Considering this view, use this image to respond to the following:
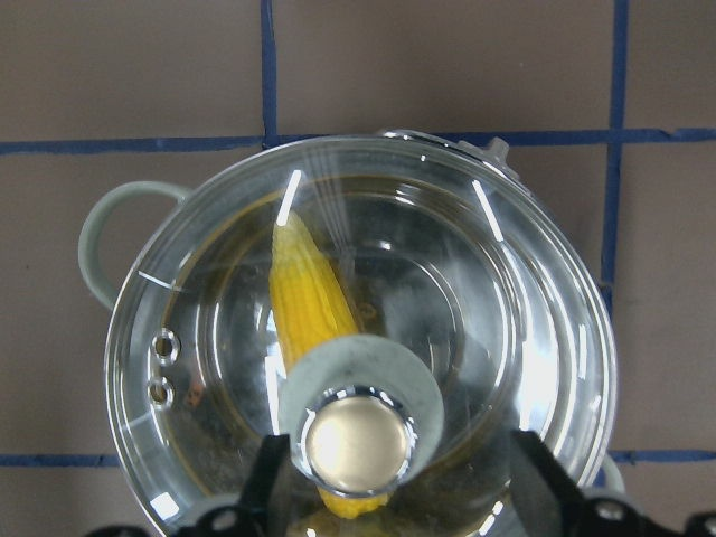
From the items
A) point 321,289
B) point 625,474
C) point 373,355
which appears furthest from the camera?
point 625,474

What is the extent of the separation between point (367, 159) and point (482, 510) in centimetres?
19.6

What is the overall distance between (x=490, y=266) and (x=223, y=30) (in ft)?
0.795

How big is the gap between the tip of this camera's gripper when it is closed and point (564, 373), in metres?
0.135

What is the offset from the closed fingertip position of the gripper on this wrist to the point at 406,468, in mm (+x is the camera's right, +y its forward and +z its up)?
(5, 31, -15)

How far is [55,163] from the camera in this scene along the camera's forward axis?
370mm

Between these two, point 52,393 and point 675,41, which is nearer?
point 675,41

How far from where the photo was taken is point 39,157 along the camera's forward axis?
1.212 feet

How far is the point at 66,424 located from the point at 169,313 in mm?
209

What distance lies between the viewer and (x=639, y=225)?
1.205 feet

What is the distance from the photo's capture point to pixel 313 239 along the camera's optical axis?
292 mm

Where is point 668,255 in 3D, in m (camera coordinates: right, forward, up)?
(0.218, 0.370, 0.007)

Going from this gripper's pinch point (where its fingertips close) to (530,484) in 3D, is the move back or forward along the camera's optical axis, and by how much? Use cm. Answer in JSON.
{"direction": "back", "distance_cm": 2.7}

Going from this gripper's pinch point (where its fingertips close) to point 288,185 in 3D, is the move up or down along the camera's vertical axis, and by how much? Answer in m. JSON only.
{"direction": "up", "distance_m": 0.099}

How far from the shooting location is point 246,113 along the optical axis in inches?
14.29

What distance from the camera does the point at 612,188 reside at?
36.5 centimetres

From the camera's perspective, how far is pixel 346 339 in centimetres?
21.2

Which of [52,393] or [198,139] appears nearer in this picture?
[198,139]

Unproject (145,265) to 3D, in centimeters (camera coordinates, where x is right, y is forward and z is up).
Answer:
(-10.5, 24.8, 0.0)

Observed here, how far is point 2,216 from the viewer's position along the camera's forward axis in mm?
376

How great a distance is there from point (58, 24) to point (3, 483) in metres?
0.349

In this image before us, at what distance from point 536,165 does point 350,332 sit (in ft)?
0.593

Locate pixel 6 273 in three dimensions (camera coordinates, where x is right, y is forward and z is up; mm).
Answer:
(-266, 381, -6)

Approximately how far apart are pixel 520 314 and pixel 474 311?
0.032 meters

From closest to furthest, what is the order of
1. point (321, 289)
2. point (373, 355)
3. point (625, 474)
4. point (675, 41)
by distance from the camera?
point (373, 355) < point (321, 289) < point (675, 41) < point (625, 474)

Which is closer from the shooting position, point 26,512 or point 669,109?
point 669,109

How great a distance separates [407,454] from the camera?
189mm
